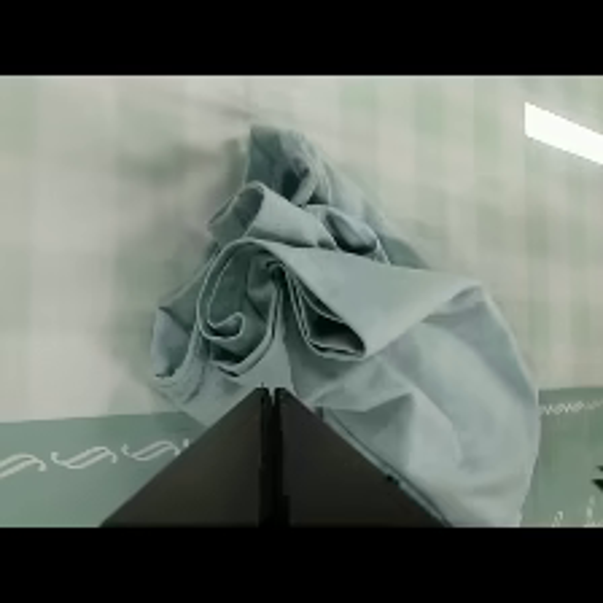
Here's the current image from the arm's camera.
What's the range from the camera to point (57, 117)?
Approximately 30.0 cm.
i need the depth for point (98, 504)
Approximately 30.0 cm.
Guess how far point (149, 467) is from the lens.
Approximately 31.8 cm.
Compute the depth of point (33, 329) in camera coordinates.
Approximately 28.6 cm.
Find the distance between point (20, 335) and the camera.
Approximately 28.3 cm.
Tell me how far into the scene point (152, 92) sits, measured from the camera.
Approximately 33.4 cm.
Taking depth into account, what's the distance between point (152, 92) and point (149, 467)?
Approximately 19.0 cm.
